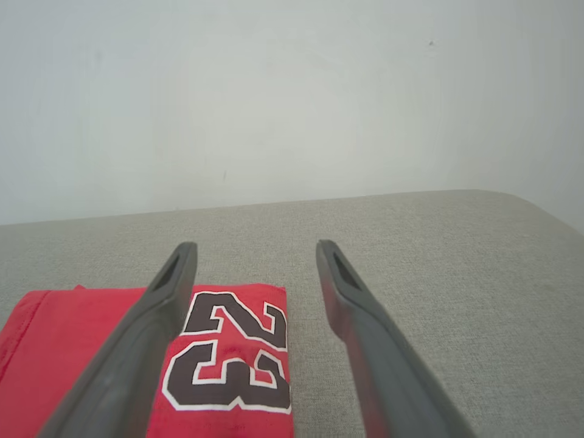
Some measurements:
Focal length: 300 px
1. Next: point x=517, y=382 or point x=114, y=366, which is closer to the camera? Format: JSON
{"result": "point x=114, y=366"}
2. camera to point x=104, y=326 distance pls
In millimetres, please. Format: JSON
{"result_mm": 203}
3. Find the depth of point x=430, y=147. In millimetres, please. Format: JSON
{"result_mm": 601}
